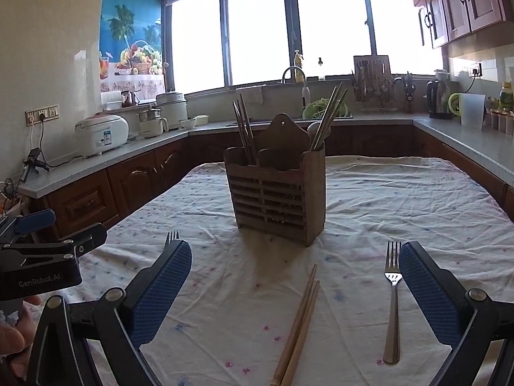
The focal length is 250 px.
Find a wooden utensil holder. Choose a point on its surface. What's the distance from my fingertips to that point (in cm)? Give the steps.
Where the fingertips would meet: at (295, 237), depth ≈ 12.9 cm
Wooden utensil holder: at (273, 201), depth ≈ 36.7 cm
Forward = object depth - fingertip depth = 36.7 - 12.9 = 23.8 cm
Right of the fingertips ≈ -3.1 cm
Down from the fingertips ≈ 1.1 cm
Total distance = √(forward² + right² + down²) = √(23.8² + (-3.1)² + 1.1²) = 24.0 cm
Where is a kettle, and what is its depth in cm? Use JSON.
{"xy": [437, 92], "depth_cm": 123.0}
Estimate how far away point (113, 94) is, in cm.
147.6
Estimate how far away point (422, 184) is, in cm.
52.5
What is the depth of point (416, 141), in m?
1.204
